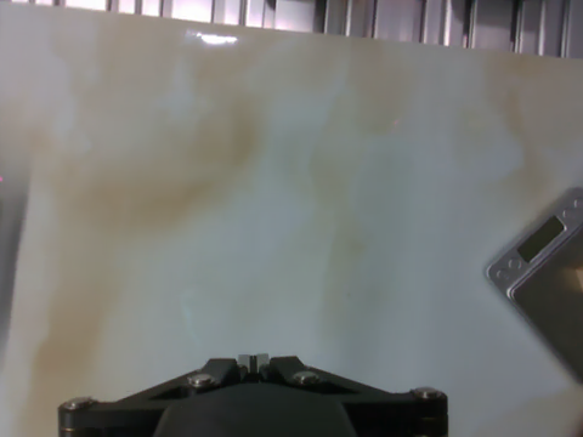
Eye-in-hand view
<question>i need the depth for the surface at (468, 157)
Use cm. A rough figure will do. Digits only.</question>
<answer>45</answer>
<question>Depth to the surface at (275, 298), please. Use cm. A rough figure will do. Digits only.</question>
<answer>43</answer>
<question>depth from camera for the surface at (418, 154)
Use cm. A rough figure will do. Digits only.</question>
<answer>44</answer>
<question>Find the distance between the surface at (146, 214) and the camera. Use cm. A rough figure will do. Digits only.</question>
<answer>41</answer>
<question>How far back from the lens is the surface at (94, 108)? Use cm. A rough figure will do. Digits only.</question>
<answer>41</answer>
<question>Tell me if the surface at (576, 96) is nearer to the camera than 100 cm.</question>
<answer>Yes</answer>
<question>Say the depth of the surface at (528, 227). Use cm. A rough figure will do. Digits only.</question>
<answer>45</answer>
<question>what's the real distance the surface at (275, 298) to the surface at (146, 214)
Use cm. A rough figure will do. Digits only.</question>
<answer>12</answer>
